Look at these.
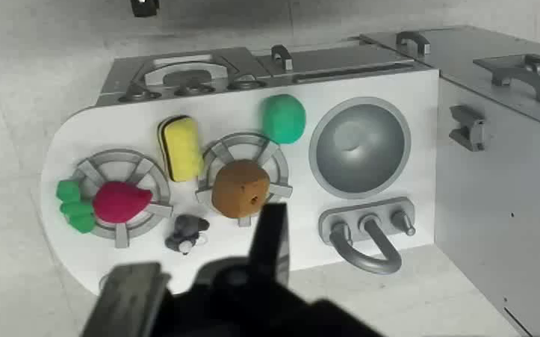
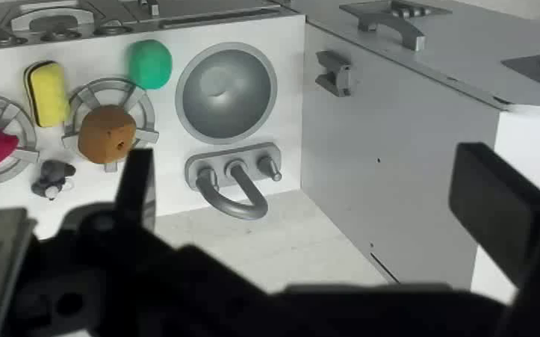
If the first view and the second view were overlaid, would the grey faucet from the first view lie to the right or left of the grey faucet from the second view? Right.
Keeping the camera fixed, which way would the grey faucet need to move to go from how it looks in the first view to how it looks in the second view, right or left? Left.
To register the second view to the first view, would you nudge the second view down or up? Down.
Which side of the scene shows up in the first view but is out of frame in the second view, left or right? Left.
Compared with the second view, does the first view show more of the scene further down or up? Up.
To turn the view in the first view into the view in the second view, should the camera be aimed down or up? Down.
